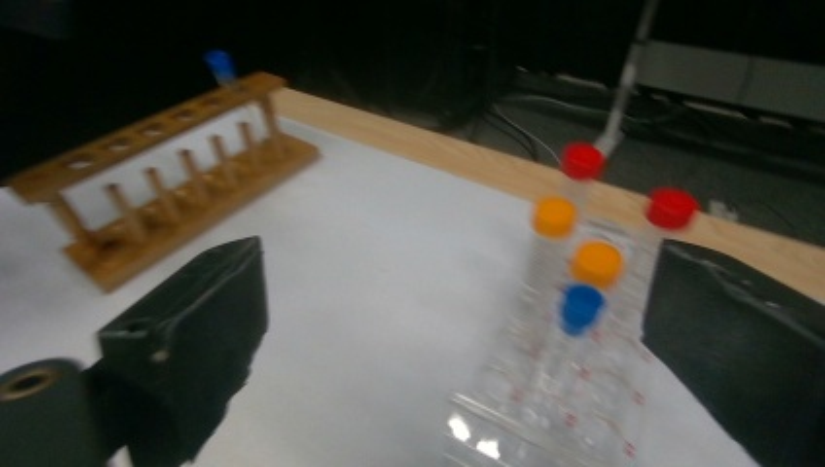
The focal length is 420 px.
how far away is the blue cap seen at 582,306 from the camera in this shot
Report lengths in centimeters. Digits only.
17

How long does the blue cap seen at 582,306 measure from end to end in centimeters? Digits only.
2

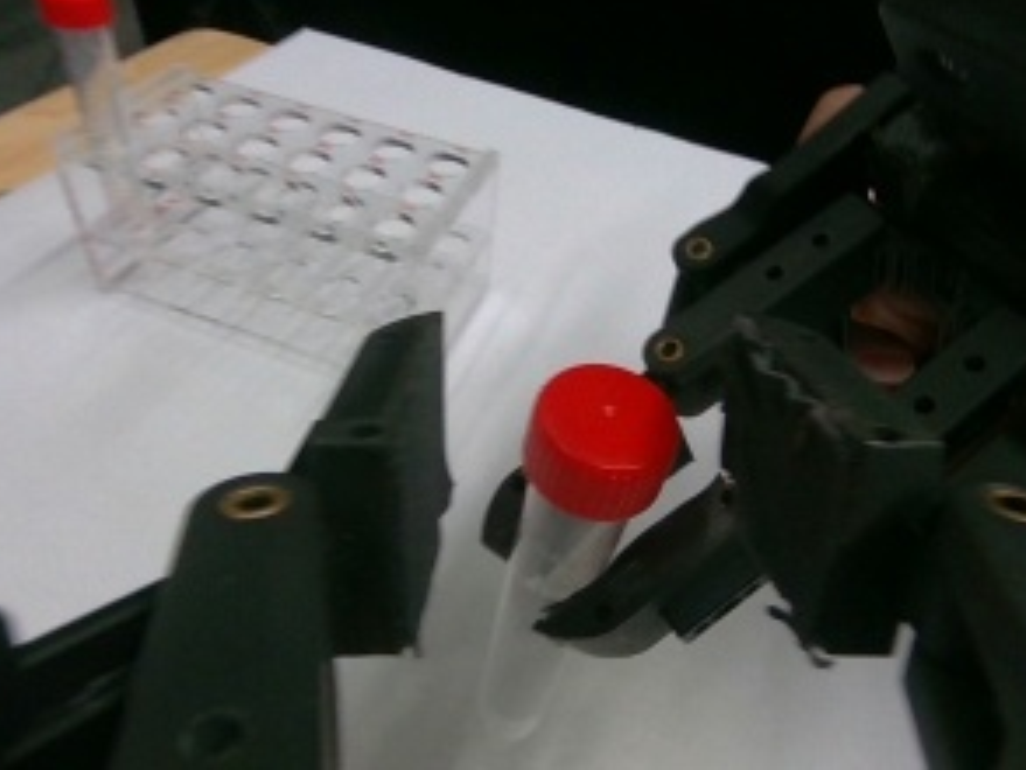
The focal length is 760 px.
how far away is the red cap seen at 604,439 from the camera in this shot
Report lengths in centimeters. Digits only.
11

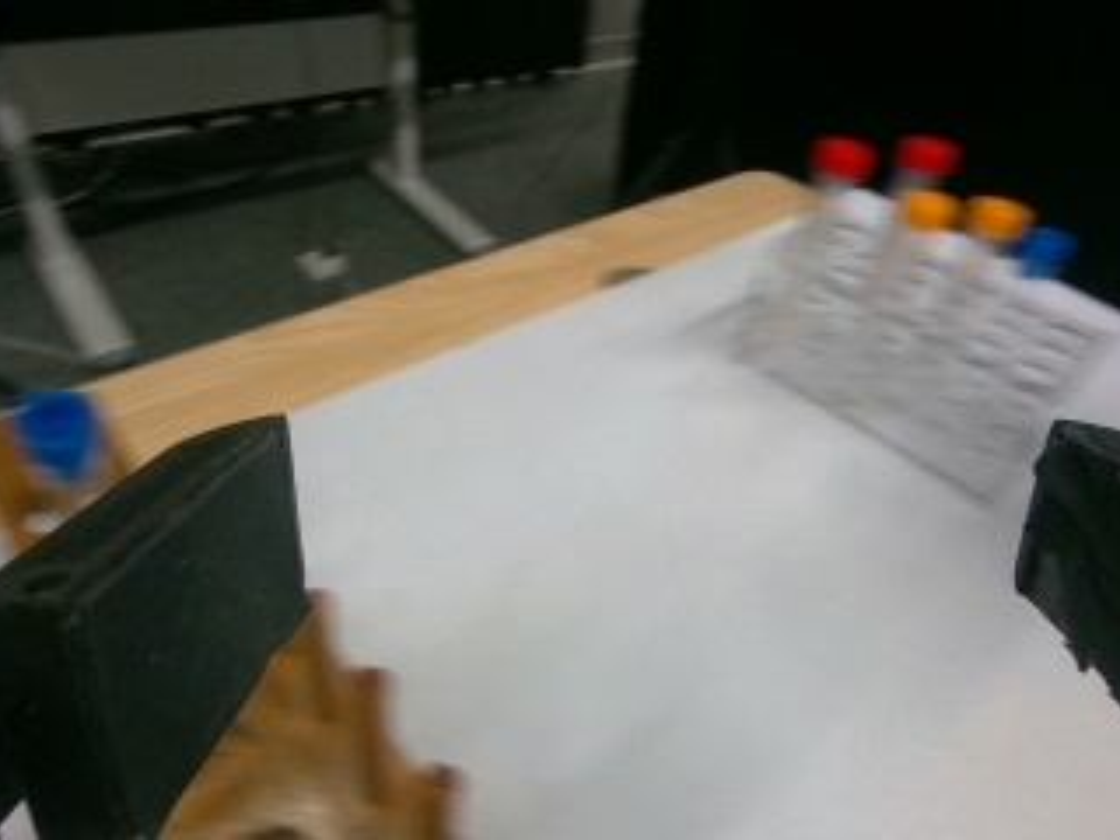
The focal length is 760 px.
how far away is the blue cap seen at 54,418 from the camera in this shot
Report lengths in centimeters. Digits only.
18

